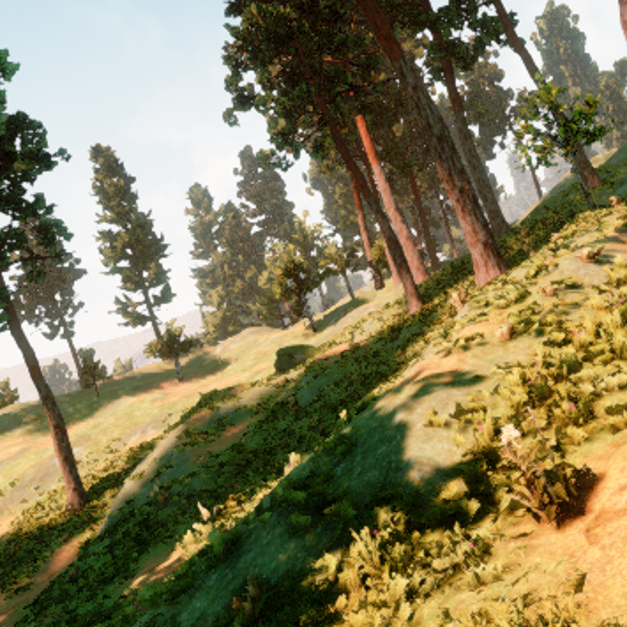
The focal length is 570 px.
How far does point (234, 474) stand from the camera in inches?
775

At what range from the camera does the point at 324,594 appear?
19.7 feet

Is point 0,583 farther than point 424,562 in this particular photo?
Yes

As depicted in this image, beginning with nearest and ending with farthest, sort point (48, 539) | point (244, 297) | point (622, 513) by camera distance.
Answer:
1. point (622, 513)
2. point (48, 539)
3. point (244, 297)

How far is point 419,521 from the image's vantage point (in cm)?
581

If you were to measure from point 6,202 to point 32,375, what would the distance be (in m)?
8.29

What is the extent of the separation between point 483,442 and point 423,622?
2.33 metres

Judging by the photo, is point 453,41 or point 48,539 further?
point 453,41

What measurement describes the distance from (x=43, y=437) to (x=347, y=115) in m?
32.9

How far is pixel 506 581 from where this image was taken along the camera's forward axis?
13.8ft

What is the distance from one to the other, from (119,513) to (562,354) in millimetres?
19556

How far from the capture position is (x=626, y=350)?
657 centimetres

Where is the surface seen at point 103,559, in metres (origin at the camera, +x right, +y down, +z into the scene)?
(-6.22, 7.24, 19.56)

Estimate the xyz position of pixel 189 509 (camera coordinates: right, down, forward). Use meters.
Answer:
(-3.52, 5.64, 18.59)

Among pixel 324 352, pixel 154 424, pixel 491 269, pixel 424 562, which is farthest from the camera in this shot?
pixel 154 424

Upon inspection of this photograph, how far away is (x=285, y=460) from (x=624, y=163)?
28.3m

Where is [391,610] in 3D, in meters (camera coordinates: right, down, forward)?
(0.65, 2.28, 4.83)

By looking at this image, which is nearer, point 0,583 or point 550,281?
point 550,281

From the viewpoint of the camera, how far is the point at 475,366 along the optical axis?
833 centimetres

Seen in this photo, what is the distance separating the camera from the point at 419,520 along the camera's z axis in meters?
5.83

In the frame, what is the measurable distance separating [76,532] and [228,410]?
7.13 metres

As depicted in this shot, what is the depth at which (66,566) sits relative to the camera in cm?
2224

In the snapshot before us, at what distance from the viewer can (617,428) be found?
539 centimetres
